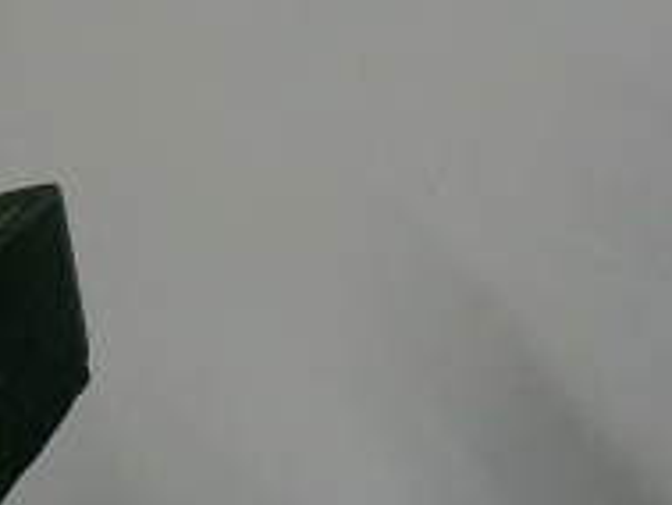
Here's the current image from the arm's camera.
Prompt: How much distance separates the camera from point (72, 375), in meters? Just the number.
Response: 0.088

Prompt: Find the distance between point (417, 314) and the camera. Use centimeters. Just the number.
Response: 18.0

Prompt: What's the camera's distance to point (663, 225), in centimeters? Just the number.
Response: 17.7

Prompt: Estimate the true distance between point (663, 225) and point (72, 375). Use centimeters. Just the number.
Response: 14.1

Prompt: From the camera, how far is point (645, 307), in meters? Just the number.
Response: 0.169

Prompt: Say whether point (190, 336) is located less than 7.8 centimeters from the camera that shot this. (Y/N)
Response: N

